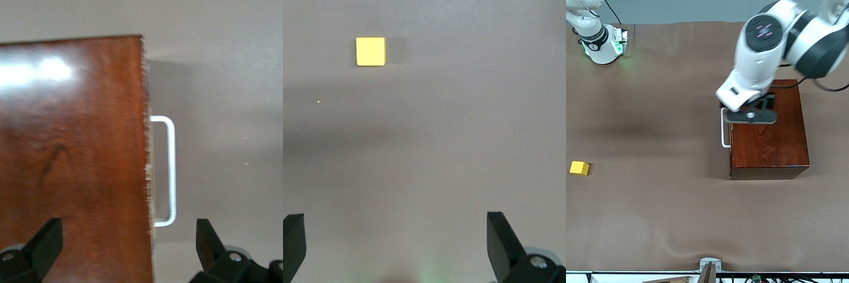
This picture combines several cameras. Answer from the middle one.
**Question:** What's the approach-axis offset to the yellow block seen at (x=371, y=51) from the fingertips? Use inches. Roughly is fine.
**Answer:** Approximately 15 in.

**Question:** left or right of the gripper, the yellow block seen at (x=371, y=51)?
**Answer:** Left.

